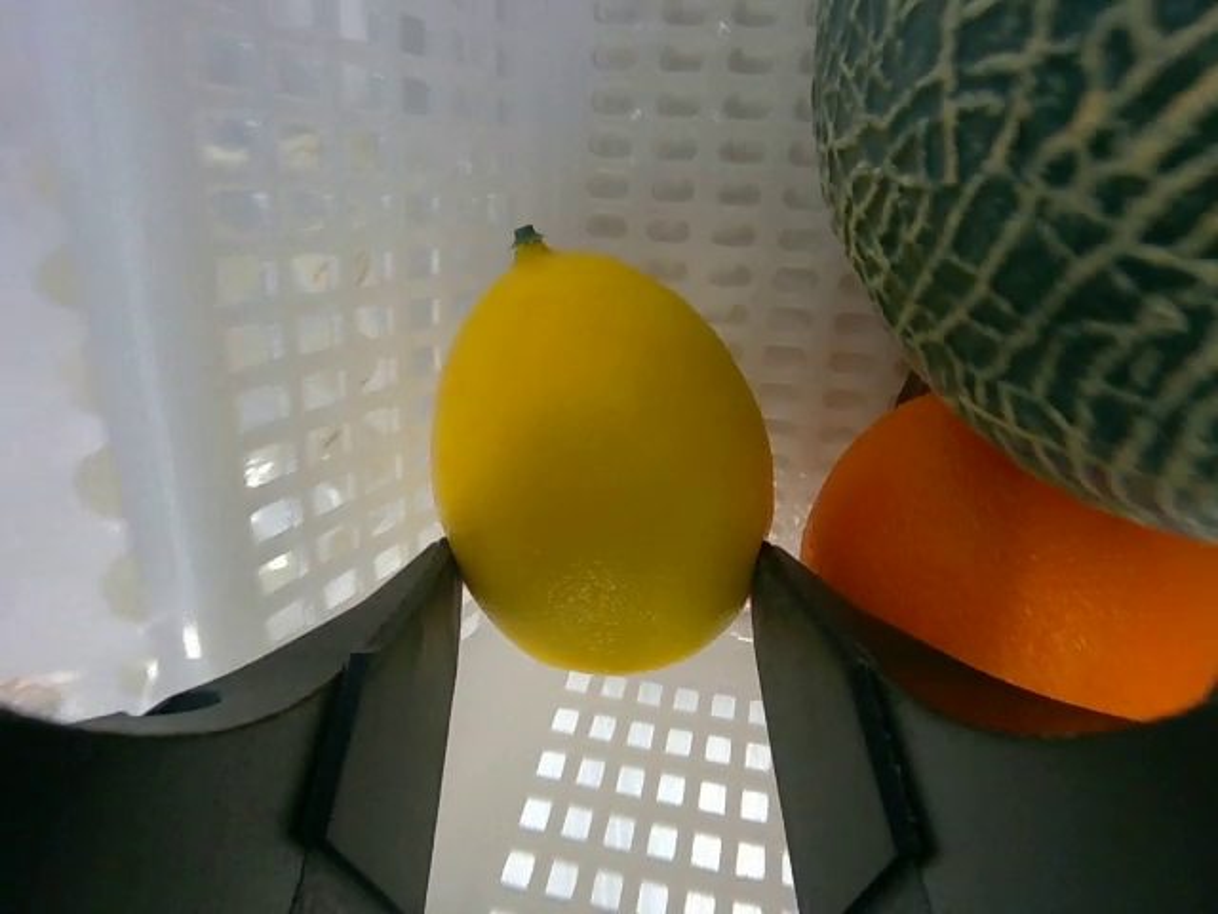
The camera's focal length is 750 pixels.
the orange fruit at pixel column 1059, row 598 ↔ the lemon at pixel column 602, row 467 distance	7.8 cm
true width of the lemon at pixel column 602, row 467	6.4 cm
